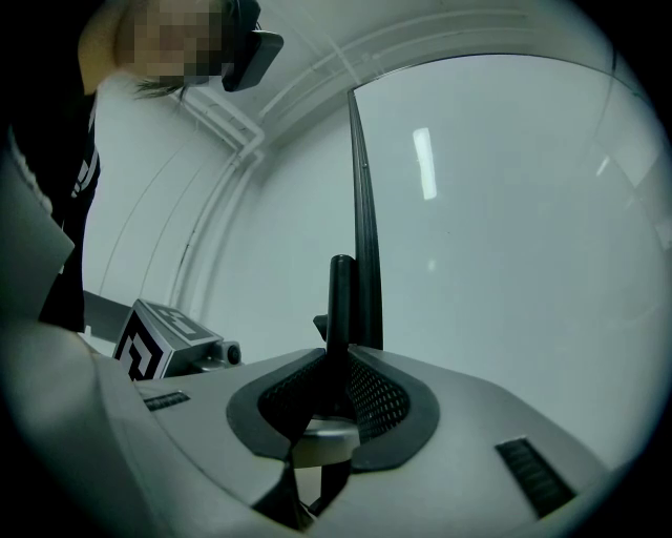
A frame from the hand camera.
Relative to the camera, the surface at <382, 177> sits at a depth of 672 millimetres.
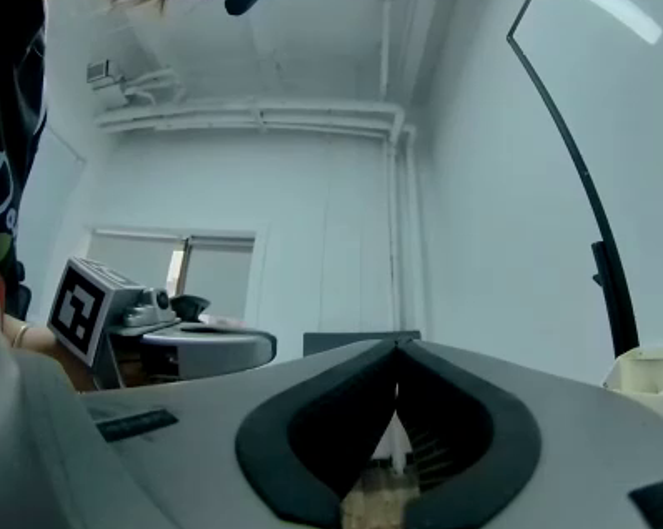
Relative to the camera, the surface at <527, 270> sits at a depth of 852 millimetres.
